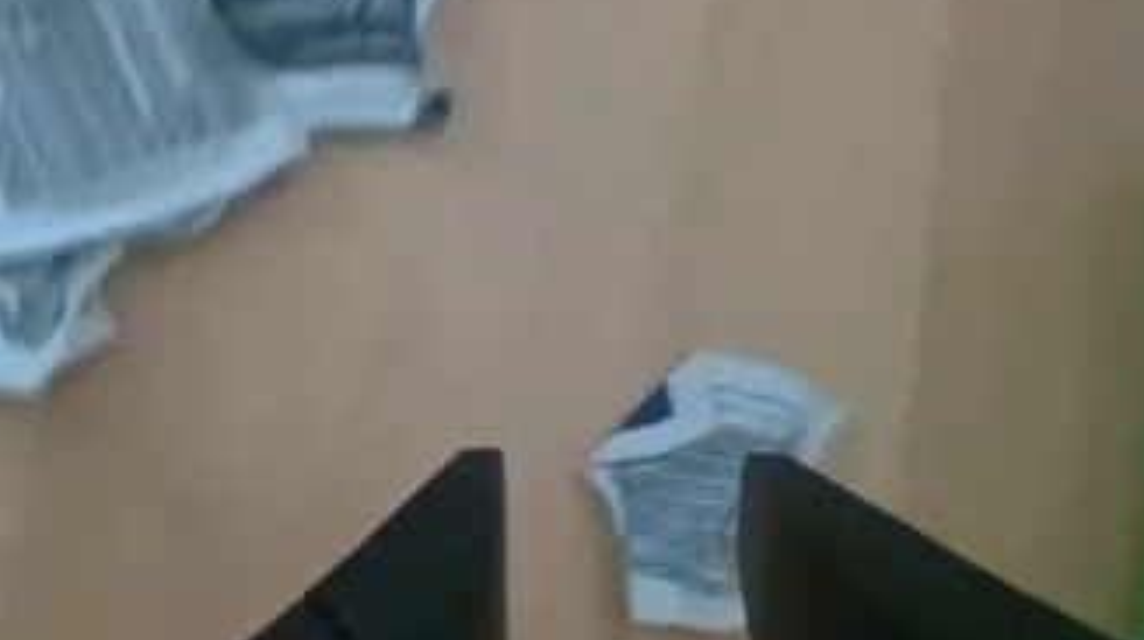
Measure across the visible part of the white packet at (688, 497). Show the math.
True span: about 4.8 cm
Opposite edges: (634, 612), (755, 360)
Span in the image = sqrt((755 - 634)^2 + (612 - 360)^2) = 280 px
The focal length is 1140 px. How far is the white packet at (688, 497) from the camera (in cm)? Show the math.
Distance from the camera = focal length * true span / span in the image = 1140 * 4.8 / 280 = 19.5 cm
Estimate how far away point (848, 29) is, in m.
0.22
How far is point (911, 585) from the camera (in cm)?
7.4
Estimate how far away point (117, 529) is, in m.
0.17
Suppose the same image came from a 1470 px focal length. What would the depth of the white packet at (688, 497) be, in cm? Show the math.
Distance from the camera = focal length * true span / span in the image = 1470 * 4.8 / 280 = 25.2 cm
